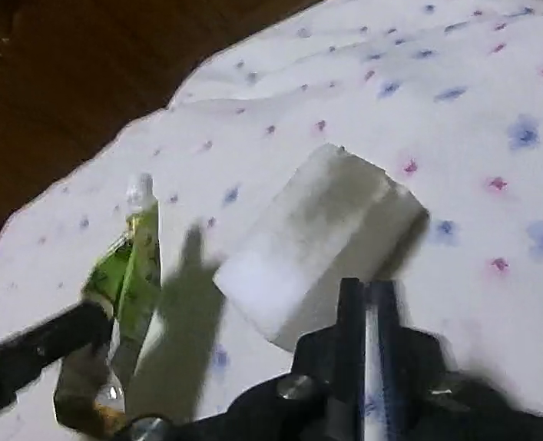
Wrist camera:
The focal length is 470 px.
The surface at (361, 182) sits 18 cm from the camera.
The surface at (535, 294) sits 14 cm from the camera.
The surface at (420, 192) sits 19 cm from the camera.
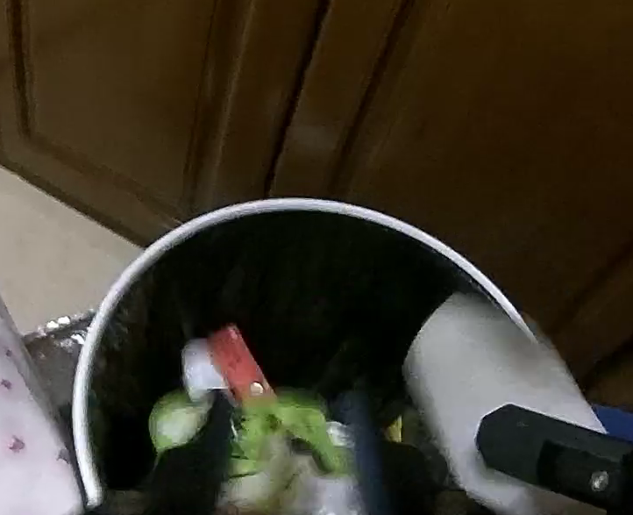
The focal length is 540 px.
The surface at (556, 187) sits 47 cm from the camera.
The surface at (123, 374) sits 19 cm from the camera.
The surface at (262, 331) sits 29 cm from the camera.
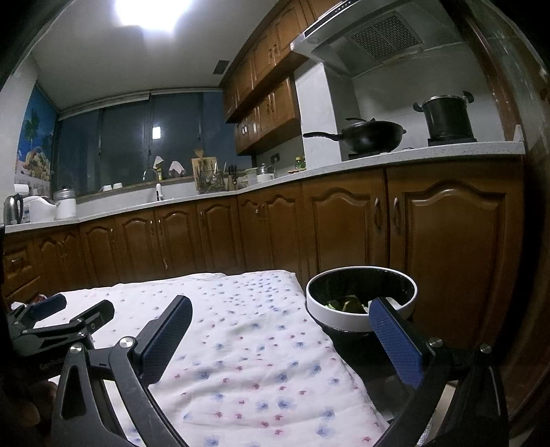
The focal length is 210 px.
The surface at (229, 225) sits 176 cm from the camera.
The surface at (174, 305) sits 9 cm from the camera.
The surface at (211, 178) sits 198 cm from the camera.
